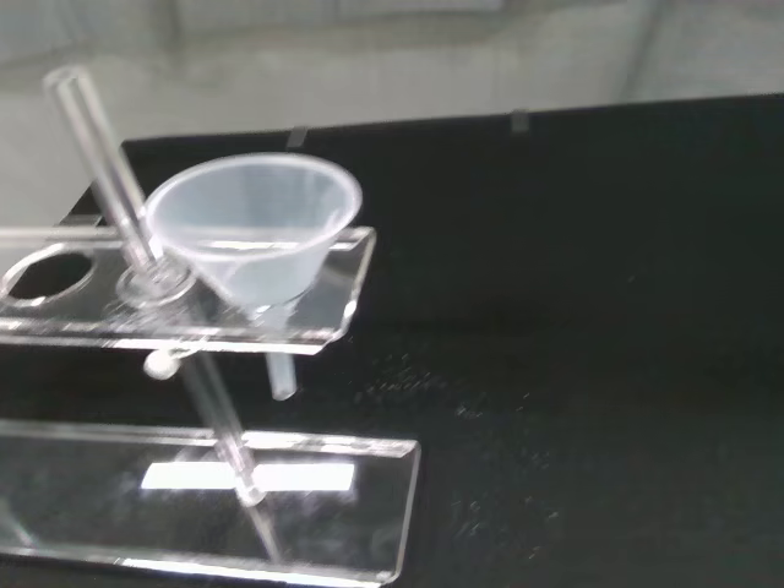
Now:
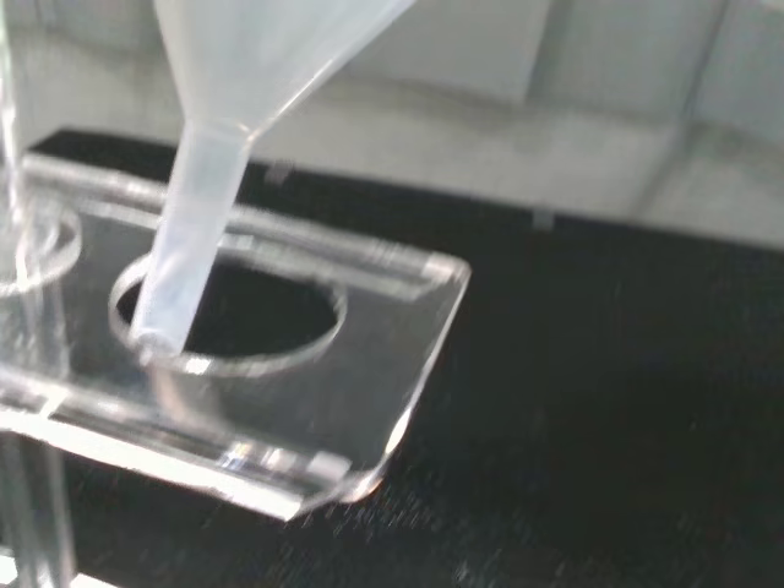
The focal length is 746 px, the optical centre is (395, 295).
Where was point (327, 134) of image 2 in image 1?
[339, 72]
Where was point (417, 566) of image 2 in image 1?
[430, 412]
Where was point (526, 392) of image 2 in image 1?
[503, 278]
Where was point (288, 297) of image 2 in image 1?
hidden
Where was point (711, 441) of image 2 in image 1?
[643, 283]
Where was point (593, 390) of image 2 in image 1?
[555, 264]
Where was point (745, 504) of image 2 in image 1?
[664, 324]
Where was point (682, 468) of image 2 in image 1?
[619, 308]
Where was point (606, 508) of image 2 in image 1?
[560, 349]
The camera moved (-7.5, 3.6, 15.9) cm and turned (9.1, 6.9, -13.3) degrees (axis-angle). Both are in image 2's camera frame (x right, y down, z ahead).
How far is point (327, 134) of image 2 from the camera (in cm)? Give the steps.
Match in image 1: (339, 72)
Lens distortion: small
Without the rotation = (339, 72) rotated by (-9.1, -6.9, 13.3) degrees = (290, 177)
Parallax in y = 177 - 134 = 43 px
Pixels from centre = 177 - 295 = -118 px
Depth = (focal length × move down - pixels from centre × move ahead) / parallax = (746 × 3.6 - (-118) × 15.9) / 43 = (2685.6 - (-1876.2)) / 43 = 4561.8 / 43 = 106.1 cm
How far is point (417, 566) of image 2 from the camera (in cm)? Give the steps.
Match in image 1: (430, 412)
Lens distortion: small
Without the rotation = (430, 412) rotated by (-9.1, -6.9, 13.3) degrees = (297, 532)
Parallax in x = 297 - 417 = -120 px
Pixels from centre = 297 - 395 = -98 px
Depth = (focal length × move right - pixels from centre × move ahead) / parallax = (746 × (-7.5) - (-98) × 15.9) / (-120) = (-5595 - (-1558.2)) / (-120) = -4036.8 / (-120) = 33.6 cm
